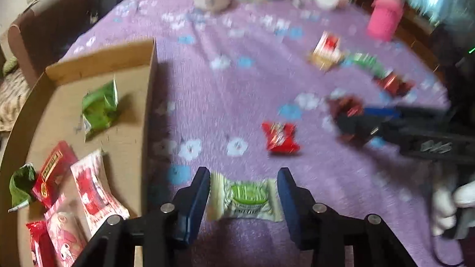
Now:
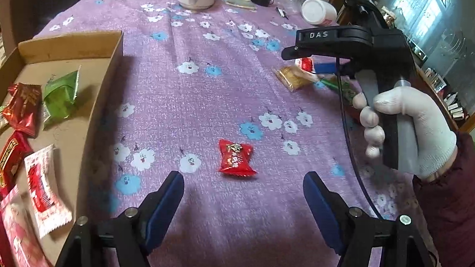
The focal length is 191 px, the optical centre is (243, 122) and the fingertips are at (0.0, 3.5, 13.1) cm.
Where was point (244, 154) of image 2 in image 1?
[287, 133]
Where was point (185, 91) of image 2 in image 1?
[222, 83]
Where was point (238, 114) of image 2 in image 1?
[276, 97]
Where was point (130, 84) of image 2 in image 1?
[167, 84]
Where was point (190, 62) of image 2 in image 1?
[221, 57]
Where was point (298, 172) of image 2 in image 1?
[341, 145]
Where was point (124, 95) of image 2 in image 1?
[163, 95]
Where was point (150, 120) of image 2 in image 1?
[192, 114]
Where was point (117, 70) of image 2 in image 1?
[156, 72]
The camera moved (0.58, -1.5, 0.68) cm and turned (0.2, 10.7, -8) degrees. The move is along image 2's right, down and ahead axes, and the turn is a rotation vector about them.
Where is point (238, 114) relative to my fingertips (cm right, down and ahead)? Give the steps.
Match in image 1: (276, 97)
Lens distortion: small
Without the rotation = (276, 97) rotated by (-0.2, -10.7, 8) degrees = (243, 100)
Shift in y = 100 − 114 = -14 px
Pixels from centre = 100 − 122 = -22 px
Depth = (focal length × move down − pixels from centre × move ahead) / shift = (191 × (-1.5) − (-22) × 0.68) / (-14) = (-286.5 − (-14.96)) / (-14) = -271.54 / (-14) = 19.4 cm
Right of the camera = (x − centre x) × depth / focal length = (238 − 243) × 19.4 / 191 = -0.5 cm
Down from the camera = (y − centre y) × depth / focal length = (114 − 122) × 19.4 / 191 = -0.8 cm
Offset = (right, down, depth) − fingertips = (-0.5, -0.8, 19.4) − (0.0, 3.5, 13.1) = (-0.5, -4.3, 6.3) cm
Between the fingers? no
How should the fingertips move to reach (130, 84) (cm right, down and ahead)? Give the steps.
Match in image 1: (167, 84)
Lens distortion: too large to triangulate
Depth by eye ≈ 17.7 cm
Right of the camera ≈ -12.2 cm
Down from the camera ≈ -4.1 cm
Offset = (right, down, depth) − fingertips = (-12.2, -4.1, 17.7) − (0.0, 3.5, 13.1) = (-12.2, -7.6, 4.6) cm
Between the fingers? no
